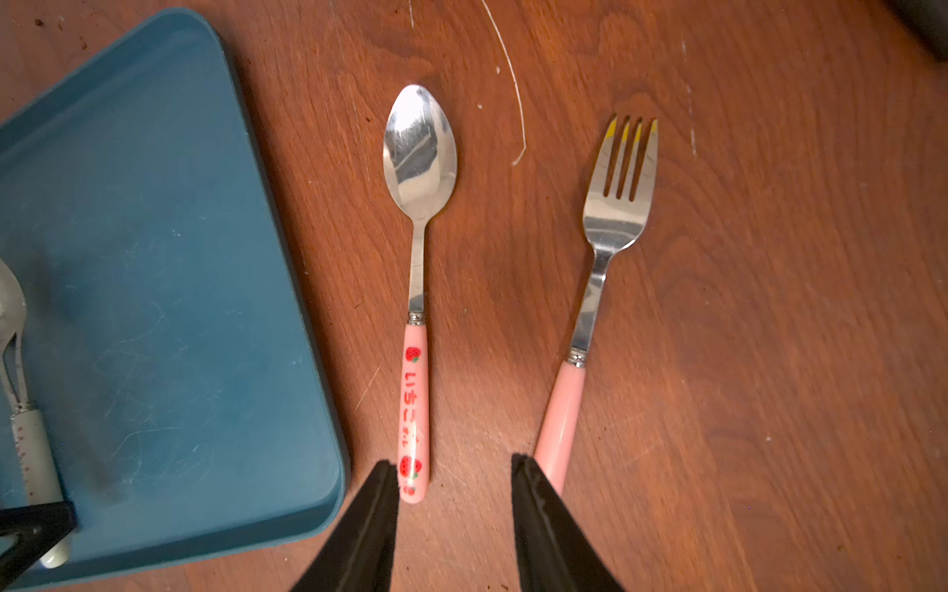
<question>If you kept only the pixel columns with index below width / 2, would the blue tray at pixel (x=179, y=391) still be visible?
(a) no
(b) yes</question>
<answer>b</answer>
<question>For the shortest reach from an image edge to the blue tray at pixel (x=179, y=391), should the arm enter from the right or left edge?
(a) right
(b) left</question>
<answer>b</answer>
